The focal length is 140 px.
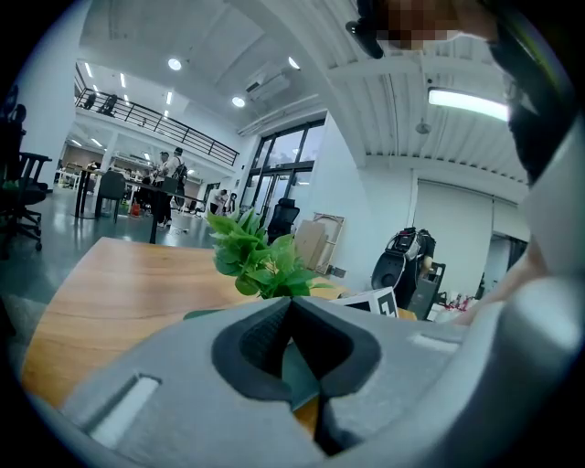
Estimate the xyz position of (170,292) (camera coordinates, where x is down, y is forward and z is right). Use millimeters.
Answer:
(158, 274, -317)

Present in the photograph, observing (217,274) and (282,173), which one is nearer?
(217,274)

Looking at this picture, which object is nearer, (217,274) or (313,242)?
(217,274)

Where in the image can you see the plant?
(260, 260)

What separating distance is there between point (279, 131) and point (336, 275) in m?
5.772

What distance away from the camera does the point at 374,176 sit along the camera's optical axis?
249.6 centimetres

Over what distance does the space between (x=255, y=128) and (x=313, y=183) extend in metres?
4.442

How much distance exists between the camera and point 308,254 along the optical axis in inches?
110.30

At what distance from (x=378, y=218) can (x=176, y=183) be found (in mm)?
3145

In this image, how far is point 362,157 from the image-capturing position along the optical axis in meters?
2.349

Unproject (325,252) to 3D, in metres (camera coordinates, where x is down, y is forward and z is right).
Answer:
(0.425, 2.720, 0.679)

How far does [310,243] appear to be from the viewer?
2.898 m

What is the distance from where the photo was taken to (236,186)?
5.690 metres

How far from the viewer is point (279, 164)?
15.259 feet

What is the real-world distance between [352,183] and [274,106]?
4.579 m

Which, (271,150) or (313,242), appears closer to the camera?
(313,242)

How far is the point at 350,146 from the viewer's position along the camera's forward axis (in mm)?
2124

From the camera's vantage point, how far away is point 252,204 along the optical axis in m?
5.338
